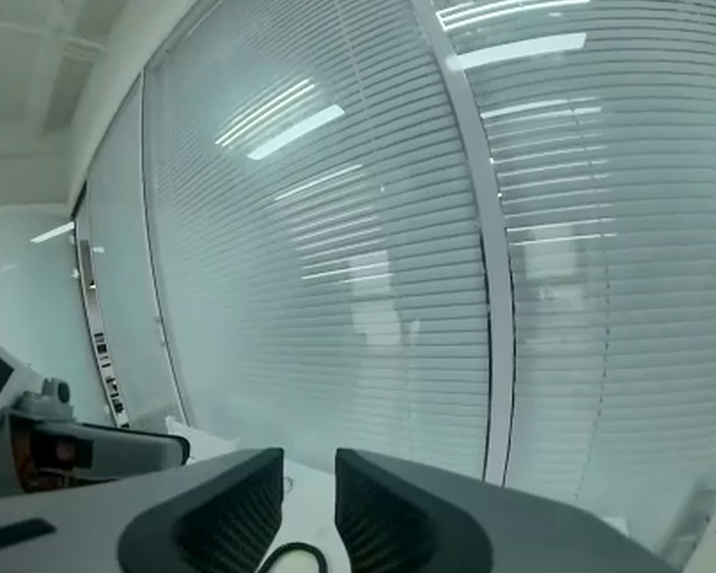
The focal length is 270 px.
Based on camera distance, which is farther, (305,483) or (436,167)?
(305,483)

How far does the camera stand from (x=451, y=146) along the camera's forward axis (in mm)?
427

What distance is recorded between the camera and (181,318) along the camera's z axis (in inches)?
32.74

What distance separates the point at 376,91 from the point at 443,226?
0.290 metres

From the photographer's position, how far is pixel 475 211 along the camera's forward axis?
0.422 meters

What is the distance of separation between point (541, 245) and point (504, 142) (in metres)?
0.166

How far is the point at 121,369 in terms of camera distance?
1292mm

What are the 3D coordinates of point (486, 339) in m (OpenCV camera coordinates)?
(0.215, 0.083, 0.426)

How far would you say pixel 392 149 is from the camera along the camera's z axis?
47.1 cm

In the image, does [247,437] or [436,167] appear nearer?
[436,167]

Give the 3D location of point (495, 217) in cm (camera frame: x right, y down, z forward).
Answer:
(20.4, -10.5, 38.6)

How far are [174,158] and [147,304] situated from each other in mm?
624

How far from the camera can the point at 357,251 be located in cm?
51.8

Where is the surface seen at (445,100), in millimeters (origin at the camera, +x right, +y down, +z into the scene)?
(155, -319, 419)

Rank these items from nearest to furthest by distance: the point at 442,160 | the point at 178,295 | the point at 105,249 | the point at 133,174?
the point at 442,160 < the point at 178,295 < the point at 133,174 < the point at 105,249

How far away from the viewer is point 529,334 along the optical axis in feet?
1.263

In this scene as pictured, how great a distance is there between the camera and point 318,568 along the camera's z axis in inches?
11.29

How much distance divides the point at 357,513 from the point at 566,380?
43.4 centimetres

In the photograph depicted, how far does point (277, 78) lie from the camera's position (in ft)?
1.853

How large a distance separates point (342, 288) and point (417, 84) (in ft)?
1.335

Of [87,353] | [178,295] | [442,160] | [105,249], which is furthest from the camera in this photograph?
[87,353]

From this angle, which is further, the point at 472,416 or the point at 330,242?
the point at 330,242

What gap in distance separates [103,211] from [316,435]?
1811mm
